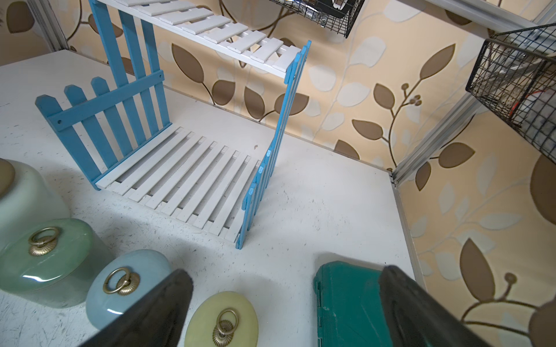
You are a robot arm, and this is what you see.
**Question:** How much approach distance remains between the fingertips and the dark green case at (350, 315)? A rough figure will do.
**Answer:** Roughly 11 cm.

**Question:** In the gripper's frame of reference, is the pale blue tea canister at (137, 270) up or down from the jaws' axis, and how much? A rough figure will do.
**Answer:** 12 cm down.

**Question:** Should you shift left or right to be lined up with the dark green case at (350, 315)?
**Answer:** Right.

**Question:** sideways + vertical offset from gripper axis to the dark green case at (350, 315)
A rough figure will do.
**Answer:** 10 cm right / 23 cm down.

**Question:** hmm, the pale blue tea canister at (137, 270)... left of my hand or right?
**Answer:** Left.

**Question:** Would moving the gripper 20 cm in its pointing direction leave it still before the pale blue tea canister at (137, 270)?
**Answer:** Nope.

